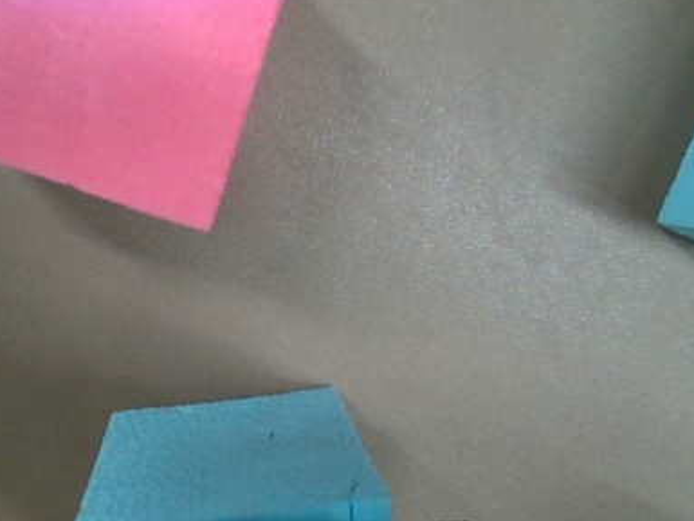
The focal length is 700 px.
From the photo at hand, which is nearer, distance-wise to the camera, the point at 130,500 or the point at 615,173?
the point at 130,500

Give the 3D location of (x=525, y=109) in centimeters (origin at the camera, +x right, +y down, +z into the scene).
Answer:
(4.5, -3.8, 18.4)

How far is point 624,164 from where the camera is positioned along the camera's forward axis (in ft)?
0.629

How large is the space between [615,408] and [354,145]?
0.344 feet

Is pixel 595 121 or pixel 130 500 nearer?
pixel 130 500

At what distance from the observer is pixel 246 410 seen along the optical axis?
17.3cm

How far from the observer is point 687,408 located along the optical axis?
206 millimetres

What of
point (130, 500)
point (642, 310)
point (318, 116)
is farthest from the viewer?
point (642, 310)

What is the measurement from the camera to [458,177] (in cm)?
18.3

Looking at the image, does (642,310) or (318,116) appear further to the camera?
(642,310)

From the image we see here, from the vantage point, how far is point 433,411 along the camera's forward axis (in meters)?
0.191

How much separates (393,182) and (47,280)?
9.0cm

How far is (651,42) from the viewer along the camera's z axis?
18.8 centimetres

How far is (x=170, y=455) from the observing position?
152mm

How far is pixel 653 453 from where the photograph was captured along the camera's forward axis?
0.206 m

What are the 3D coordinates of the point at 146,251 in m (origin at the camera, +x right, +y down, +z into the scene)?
(-0.050, -0.002, 0.169)

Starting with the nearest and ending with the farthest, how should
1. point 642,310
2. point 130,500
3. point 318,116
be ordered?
point 130,500 < point 318,116 < point 642,310

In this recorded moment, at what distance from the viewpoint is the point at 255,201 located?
173mm

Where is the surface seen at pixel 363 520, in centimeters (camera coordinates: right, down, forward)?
(0.3, 4.8, 12.9)

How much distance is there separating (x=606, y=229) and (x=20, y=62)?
0.495 ft

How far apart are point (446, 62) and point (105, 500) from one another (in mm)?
129

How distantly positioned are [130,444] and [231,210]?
0.201 ft

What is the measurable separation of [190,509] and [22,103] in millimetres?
80
